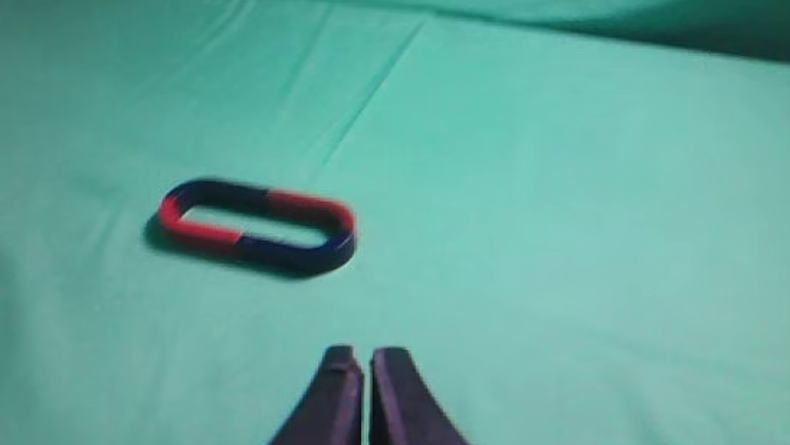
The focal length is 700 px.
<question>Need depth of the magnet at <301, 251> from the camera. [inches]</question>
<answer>Around 19.9 inches.</answer>
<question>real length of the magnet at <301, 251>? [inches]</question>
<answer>Around 6.3 inches.</answer>
